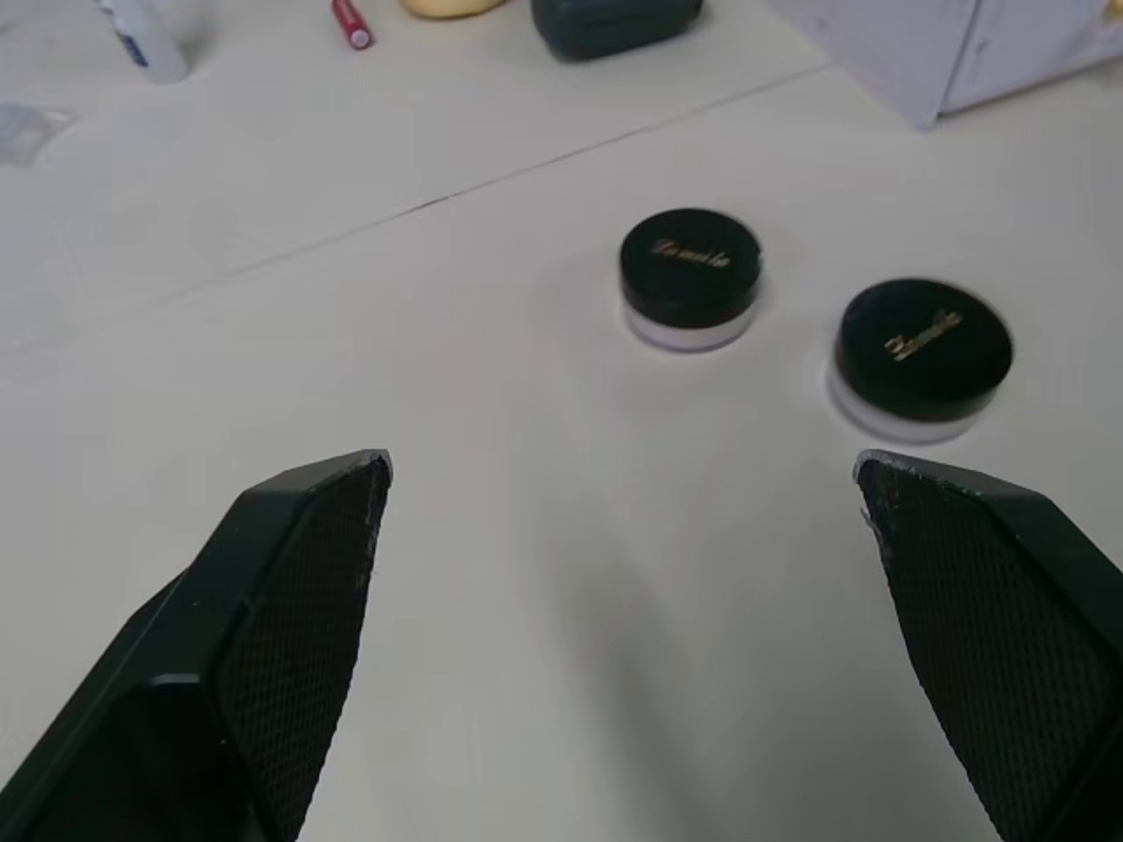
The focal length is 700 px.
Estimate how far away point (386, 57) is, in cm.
41.0
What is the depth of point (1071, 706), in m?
0.060
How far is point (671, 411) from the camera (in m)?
0.252
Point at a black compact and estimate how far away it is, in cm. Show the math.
Location: (579, 27)
Opposite edges: (539, 29), (685, 29)
Span in pixels = 685 − 539 = 146 px
Physical span ≈ 8.0 cm
Depth = focal length × physical span ÷ span in pixels = 700 × 8.0 ÷ 146 = 38.4 cm
